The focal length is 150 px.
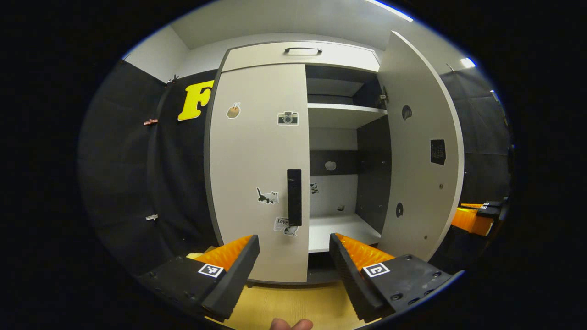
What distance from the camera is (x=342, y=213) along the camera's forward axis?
658 millimetres

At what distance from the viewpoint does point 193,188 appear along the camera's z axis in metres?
0.718

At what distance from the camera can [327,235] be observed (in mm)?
456

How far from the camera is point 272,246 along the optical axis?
1.154 feet

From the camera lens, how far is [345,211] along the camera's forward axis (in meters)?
0.660

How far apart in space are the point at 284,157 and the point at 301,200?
11.6 cm

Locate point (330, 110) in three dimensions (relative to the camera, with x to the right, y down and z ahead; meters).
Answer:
(0.111, -0.185, 0.386)

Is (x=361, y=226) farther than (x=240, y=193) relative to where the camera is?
Yes

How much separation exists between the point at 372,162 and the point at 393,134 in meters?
0.188

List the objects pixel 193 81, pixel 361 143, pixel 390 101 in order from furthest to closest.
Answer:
pixel 193 81 → pixel 361 143 → pixel 390 101

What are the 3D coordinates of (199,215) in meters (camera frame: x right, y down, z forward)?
(-0.575, 0.338, 0.728)

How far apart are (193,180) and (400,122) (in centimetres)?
98.3

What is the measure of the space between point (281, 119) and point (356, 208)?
0.584 meters

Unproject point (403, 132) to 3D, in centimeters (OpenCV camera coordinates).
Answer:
(27.3, -9.7, 27.7)

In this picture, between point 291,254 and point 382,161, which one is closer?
point 291,254

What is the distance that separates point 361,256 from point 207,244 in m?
1.051

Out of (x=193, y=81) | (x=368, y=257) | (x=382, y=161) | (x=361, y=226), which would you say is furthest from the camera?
(x=193, y=81)

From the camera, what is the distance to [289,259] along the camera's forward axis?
35.5 centimetres

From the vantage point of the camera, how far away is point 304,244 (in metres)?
0.351

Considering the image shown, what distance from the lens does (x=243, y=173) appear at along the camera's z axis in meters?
0.340

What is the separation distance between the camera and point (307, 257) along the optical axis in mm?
355

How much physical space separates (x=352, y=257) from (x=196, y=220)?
3.183 ft
